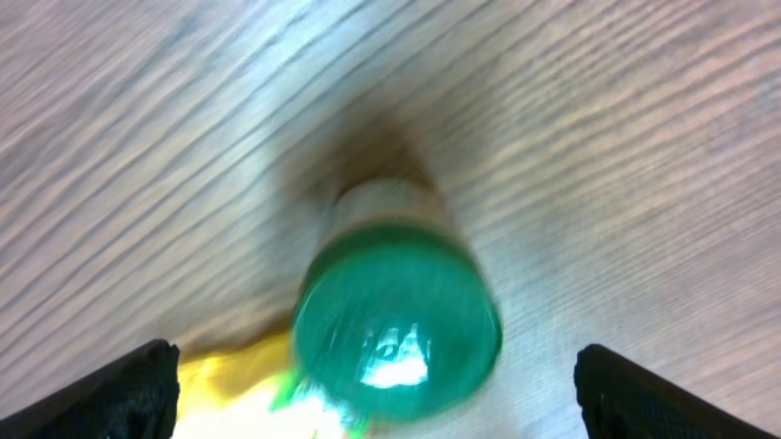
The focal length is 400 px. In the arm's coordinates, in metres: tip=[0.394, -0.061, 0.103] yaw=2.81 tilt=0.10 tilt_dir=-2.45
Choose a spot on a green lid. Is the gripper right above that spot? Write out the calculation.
Green lid: at (397, 328)
Going straight down, the gripper lands at: (383, 325)
Gap right in the picture ≈ 0.003 m
Gap up in the picture ≈ -0.001 m
Picture right, in the arm's axes = (cos(yaw), sin(yaw)) = (cos(2.81), sin(2.81)) = (-0.946, 0.326)
Picture up, in the arm's axes = (-sin(yaw), cos(yaw)) = (-0.326, -0.946)
Move = gap right × picture right + gap up × picture up = 0.003 × (-0.946, 0.326) + (-0.001) × (-0.326, -0.946) = (-0.003, 0.002) m
New position = tip + move = (0.394, -0.061) + (-0.003, 0.002) = (0.391, -0.059) m
Length of the move = √((-0.003)² + 0.002²) = 0.004 m
Lined up (within 0.02 m)? 0.004 < 0.02, so yes
